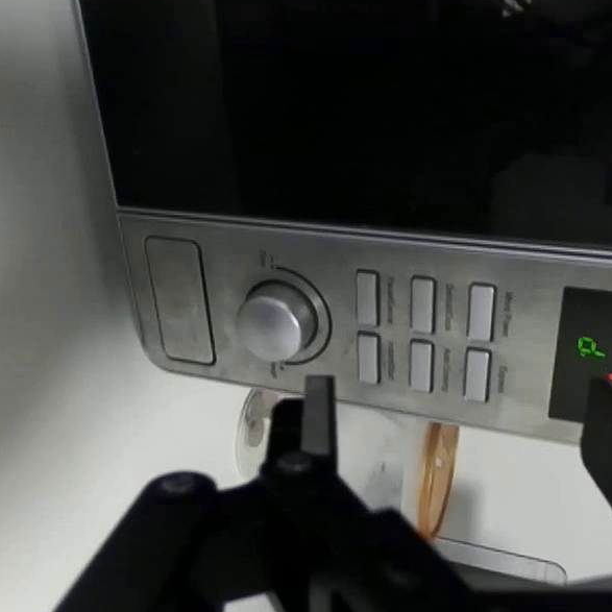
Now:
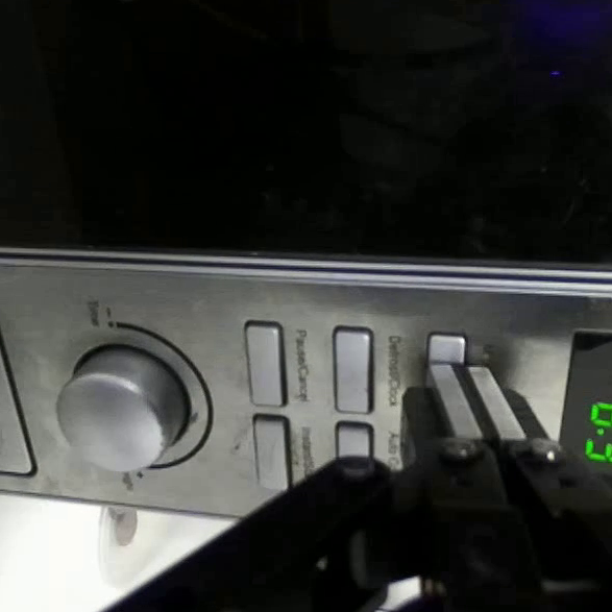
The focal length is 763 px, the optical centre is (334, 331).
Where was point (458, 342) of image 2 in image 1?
[489, 290]
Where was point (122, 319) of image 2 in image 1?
[280, 264]
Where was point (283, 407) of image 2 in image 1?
[376, 327]
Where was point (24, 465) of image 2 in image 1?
[208, 357]
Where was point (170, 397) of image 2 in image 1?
[305, 316]
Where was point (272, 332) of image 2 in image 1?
[372, 277]
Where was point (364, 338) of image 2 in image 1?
[430, 284]
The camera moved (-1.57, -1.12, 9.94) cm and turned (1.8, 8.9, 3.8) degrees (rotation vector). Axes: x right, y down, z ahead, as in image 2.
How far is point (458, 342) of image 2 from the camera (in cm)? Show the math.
Same point in image 1: (489, 290)
Lens distortion: small
Corrected for the turn = (489, 290) rotated by (-1.8, -8.9, -3.8) degrees = (366, 308)
Shift in x = 366 - 458 = -92 px
Pixels from centre = 366 - 334 = 32 px
Depth = (focal length * move right - pixels from centre * move ahead) / shift = (763 * (-1.57) - 32 * 9.94) / (-92) = (-1197.91 - 318.08) / (-92) = -1515.99 / (-92) = 16.5 cm
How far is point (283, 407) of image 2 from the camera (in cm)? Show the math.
Same point in image 1: (376, 327)
Lens distortion: small
Corrected for the turn = (376, 327) rotated by (-1.8, -8.9, -3.8) degrees = (258, 352)
Shift in y = 352 - 407 = -55 px
Pixels from centre = 352 - 331 = 21 px
Depth = (focal length * move down - pixels from centre * move ahead) / shift = (763 * (-1.12) - 21 * 9.94) / (-55) = (-854.56 - 208.74) / (-55) = -1063.3 / (-55) = 19.3 cm
